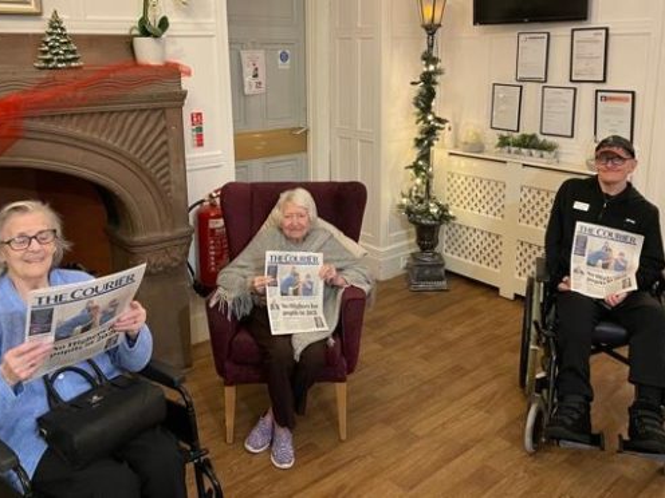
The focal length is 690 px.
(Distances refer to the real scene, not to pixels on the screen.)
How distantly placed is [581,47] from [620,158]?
1.38 meters

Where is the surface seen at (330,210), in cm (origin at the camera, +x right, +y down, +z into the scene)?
(-1, -17, 306)

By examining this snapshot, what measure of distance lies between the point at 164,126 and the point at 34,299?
1.55 meters

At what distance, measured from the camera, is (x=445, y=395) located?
3213mm

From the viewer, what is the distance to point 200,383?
11.0ft

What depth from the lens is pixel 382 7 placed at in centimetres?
426

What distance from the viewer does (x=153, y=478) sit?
1965 millimetres

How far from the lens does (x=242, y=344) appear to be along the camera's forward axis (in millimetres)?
2711

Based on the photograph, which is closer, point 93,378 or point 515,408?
point 93,378

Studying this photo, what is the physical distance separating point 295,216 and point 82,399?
114cm

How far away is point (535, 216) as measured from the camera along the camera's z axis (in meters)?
4.10

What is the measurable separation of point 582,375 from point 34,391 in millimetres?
1889

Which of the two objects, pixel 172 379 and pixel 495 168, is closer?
pixel 172 379

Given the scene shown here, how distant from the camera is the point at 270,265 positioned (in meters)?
2.69

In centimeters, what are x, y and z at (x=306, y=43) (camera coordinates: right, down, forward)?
(-18, -139, 468)

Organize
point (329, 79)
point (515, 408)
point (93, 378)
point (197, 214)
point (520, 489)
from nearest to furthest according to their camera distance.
point (93, 378) < point (520, 489) < point (515, 408) < point (197, 214) < point (329, 79)

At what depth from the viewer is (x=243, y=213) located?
3.00m

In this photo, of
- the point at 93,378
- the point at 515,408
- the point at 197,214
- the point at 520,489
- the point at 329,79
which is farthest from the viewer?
the point at 329,79

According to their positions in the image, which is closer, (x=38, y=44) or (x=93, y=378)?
(x=93, y=378)

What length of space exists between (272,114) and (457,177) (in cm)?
129

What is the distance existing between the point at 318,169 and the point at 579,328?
105 inches

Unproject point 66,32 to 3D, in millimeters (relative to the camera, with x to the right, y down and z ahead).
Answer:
(-1126, -917, 2972)

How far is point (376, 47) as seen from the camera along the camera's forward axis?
172 inches
